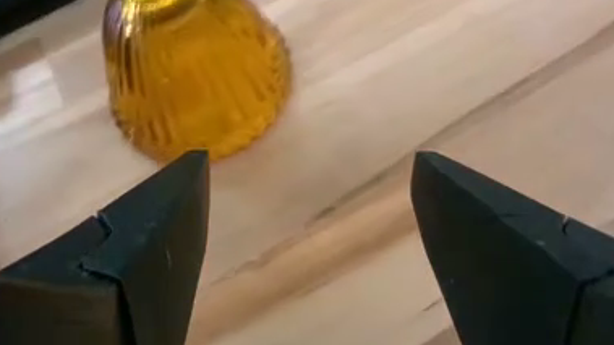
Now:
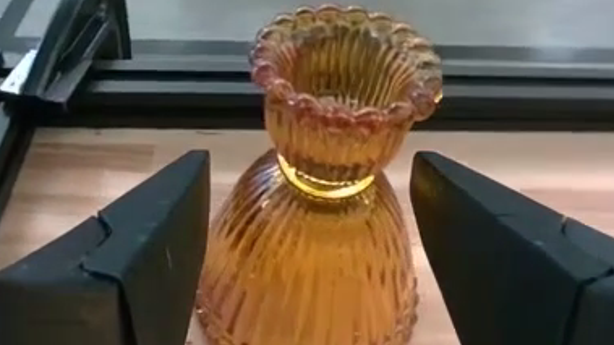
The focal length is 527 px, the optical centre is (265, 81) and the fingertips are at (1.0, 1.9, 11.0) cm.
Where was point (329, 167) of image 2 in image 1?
out of view
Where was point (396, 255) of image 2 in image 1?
[245, 20]
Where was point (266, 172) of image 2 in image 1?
[115, 11]
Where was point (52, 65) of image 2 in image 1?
out of view
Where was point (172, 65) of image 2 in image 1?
out of view
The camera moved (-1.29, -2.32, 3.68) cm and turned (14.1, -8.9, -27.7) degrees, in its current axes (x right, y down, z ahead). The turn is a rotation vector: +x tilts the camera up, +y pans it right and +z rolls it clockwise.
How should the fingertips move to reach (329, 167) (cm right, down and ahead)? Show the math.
In image 1: out of view, so can't triangulate
Depth ≈ 10.2 cm
Right of the camera = (x − centre x) × depth / focal length = (329 − 265) × 10.2 / 527 = 1.2 cm
Down from the camera = (y − centre y) × depth / focal length = (167 − 81) × 10.2 / 527 = 1.7 cm
From the fingertips = (right, down, depth) − fingertips = (1.2, 1.7, 10.2) − (1.0, 1.9, 11.0) = (0.2, -0.2, -0.8) cm
Is that point where the fingertips would close? yes
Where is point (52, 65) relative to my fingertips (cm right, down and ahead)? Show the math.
In image 1: out of view, so can't triangulate
Depth ≈ 18.6 cm
Right of the camera = (x − centre x) × depth / focal length = (52 − 265) × 18.6 / 527 = -7.5 cm
Down from the camera = (y − centre y) × depth / focal length = (65 − 81) × 18.6 / 527 = -0.6 cm
From the fingertips = (right, down, depth) − fingertips = (-7.5, -0.6, 18.6) − (1.0, 1.9, 11.0) = (-8.5, -2.5, 7.6) cm
Is that point where the fingertips would close? no
